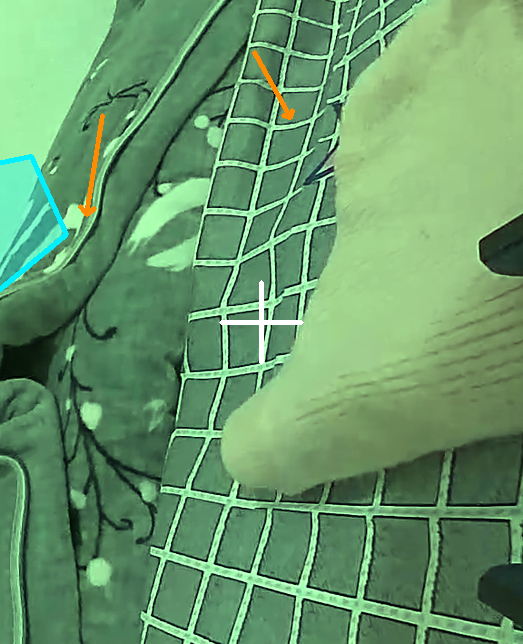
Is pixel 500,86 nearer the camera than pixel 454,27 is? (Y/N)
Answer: Y
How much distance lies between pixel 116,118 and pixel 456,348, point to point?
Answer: 47.8cm
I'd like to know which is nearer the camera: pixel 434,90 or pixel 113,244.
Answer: pixel 434,90
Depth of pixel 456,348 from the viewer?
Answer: 14.2cm
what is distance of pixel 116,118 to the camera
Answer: 52.2cm
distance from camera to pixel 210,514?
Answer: 32.5cm
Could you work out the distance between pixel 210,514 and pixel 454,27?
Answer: 29.3cm
